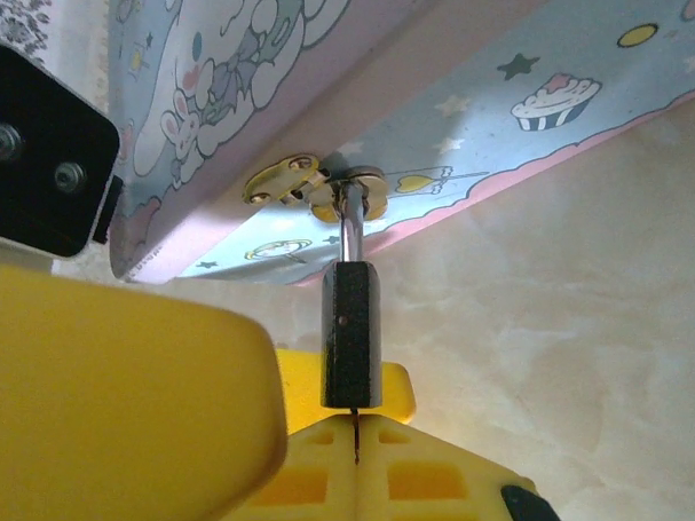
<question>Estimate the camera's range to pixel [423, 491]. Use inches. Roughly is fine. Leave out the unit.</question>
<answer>3</answer>
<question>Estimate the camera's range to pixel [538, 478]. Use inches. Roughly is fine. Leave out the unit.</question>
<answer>5</answer>
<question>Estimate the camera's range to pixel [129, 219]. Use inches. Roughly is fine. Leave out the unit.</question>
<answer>5</answer>
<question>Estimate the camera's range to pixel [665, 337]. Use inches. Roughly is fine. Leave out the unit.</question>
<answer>4</answer>
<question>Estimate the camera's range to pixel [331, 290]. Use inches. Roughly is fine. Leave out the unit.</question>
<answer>4</answer>
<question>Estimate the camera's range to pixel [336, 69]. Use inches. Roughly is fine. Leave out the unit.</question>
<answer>3</answer>
